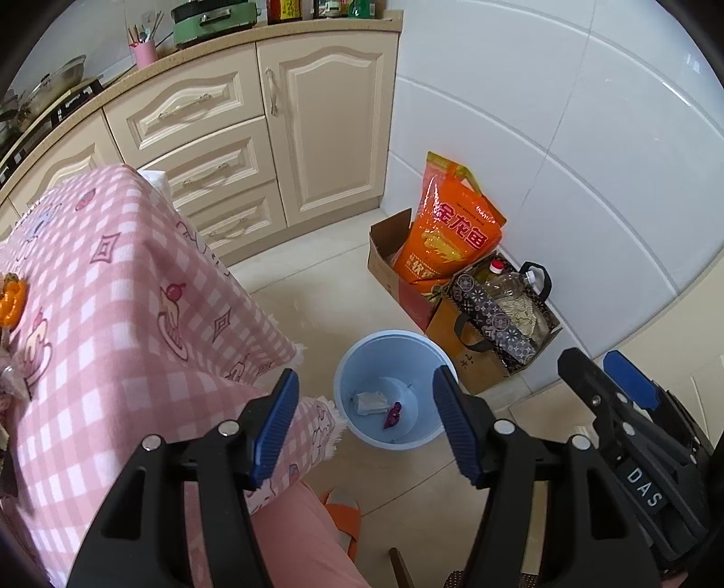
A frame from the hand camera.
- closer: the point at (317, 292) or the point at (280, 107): The point at (280, 107)
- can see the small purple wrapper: True
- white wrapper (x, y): (370, 401)
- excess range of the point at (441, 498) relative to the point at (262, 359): 27.9 cm
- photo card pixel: Not in frame
